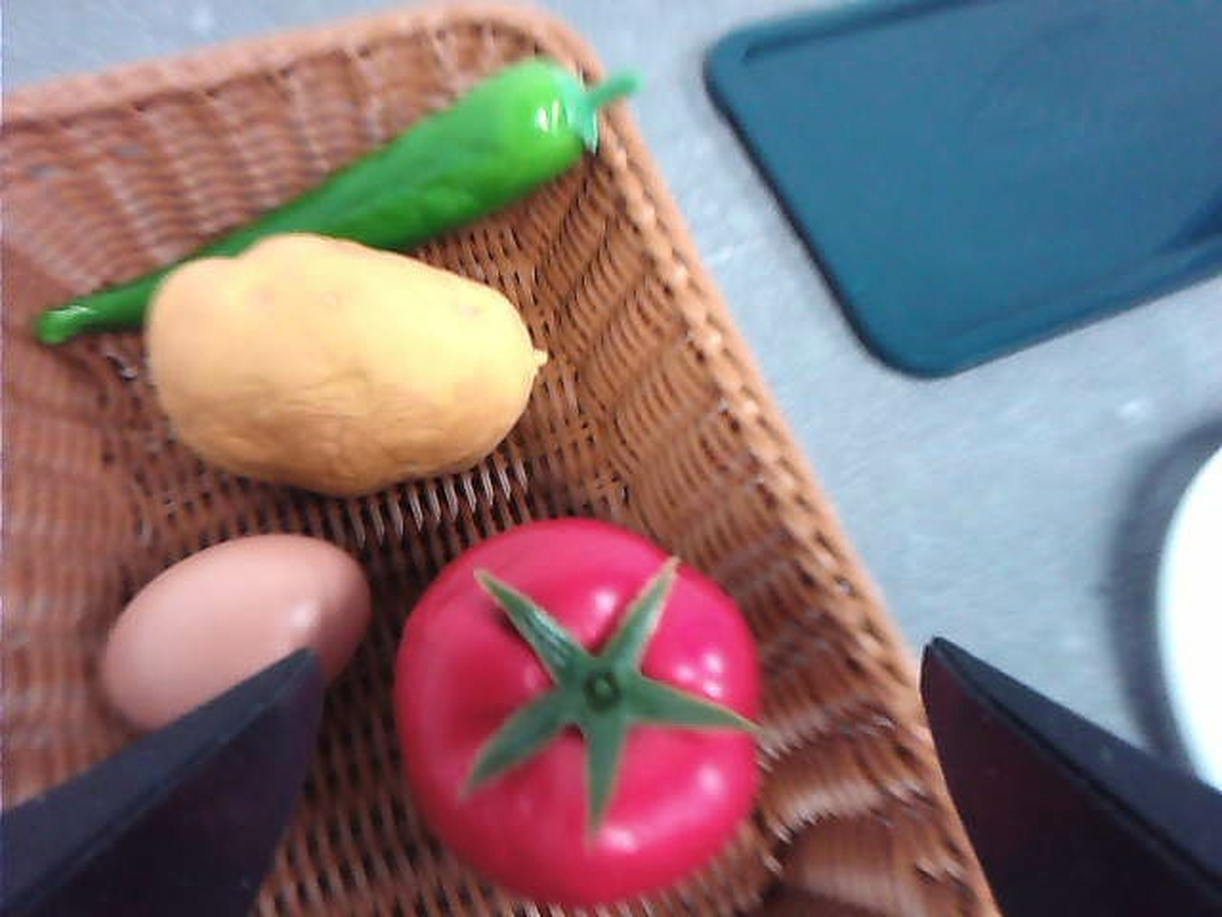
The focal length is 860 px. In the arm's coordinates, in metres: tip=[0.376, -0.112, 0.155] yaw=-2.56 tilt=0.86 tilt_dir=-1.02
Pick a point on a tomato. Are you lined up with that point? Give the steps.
Tomato: at (583, 713)
Where the gripper would land if lowered vertically: (622, 734)
Error right in the image ≈ -0.007 m
Error up in the image ≈ 0.004 m
Image right, in the arm's axes = (cos(yaw), sin(yaw)) = (cos(-2.56), sin(-2.56)) = (-0.836, -0.549)
Image up, in the arm's axes = (-sin(yaw), cos(yaw)) = (0.549, -0.836)
Move = error right × image right + error up × image up = -0.007 × (-0.836, -0.549) + 0.004 × (0.549, -0.836) = (0.008, 0.000) m
Goal = tip + move = (0.376, -0.112) + (0.008, 0.000) = (0.384, -0.112) m
Distance to move = √(0.008² + 0.000²) = 0.008 m
Lined up (within 0.02 m)? 0.008 < 0.02, so yes
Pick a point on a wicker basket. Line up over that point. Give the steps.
Wicker basket: at (755, 497)
Where the gripper would land if lowered vertically: (622, 734)
Error right in the image ≈ 0.034 m
Error up in the image ≈ 0.060 m
Image right, in the arm's axes = (cos(yaw), sin(yaw)) = (cos(-2.56), sin(-2.56)) = (-0.836, -0.549)
Image up, in the arm's axes = (-sin(yaw), cos(yaw)) = (0.549, -0.836)
Move = error right × image right + error up × image up = 0.034 × (-0.836, -0.549) + 0.060 × (0.549, -0.836) = (0.005, -0.069) m
Goal = tip + move = (0.376, -0.112) + (0.005, -0.069) = (0.381, -0.181) m
Distance to move = √(0.005² + (-0.069)²) = 0.069 m
Lined up before the move (within 0.02 m)? 0.069 ≥ 0.02, so no
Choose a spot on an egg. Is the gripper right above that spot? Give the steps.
Egg: at (235, 623)
Where the gripper would land if lowered vertically: (622, 734)
Error right in the image ≈ -0.087 m
Error up in the image ≈ 0.030 m
Image right, in the arm's axes = (cos(yaw), sin(yaw)) = (cos(-2.56), sin(-2.56)) = (-0.836, -0.549)
Image up, in the arm's axes = (-sin(yaw), cos(yaw)) = (0.549, -0.836)
Move = error right × image right + error up × image up = -0.087 × (-0.836, -0.549) + 0.030 × (0.549, -0.836) = (0.089, 0.023) m
Goal = tip + move = (0.376, -0.112) + (0.089, 0.023) = (0.465, -0.089) m
Distance to move = √(0.089² + 0.023²) = 0.092 m
Lined up (within 0.02 m)? 0.092 ≥ 0.02, so no
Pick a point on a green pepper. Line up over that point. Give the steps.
Green pepper: at (392, 182)
Where the gripper would land if lowered vertically: (622, 734)
Error right in the image ≈ -0.065 m
Error up in the image ≈ 0.156 m
Image right, in the arm's axes = (cos(yaw), sin(yaw)) = (cos(-2.56), sin(-2.56)) = (-0.836, -0.549)
Image up, in the arm's axes = (-sin(yaw), cos(yaw)) = (0.549, -0.836)
Move = error right × image right + error up × image up = -0.065 × (-0.836, -0.549) + 0.156 × (0.549, -0.836) = (0.140, -0.095) m
Goal = tip + move = (0.376, -0.112) + (0.140, -0.095) = (0.516, -0.207) m
Distance to move = √(0.140² + (-0.095)²) = 0.169 m
Lined up before the move (within 0.02 m)? 0.169 ≥ 0.02, so no
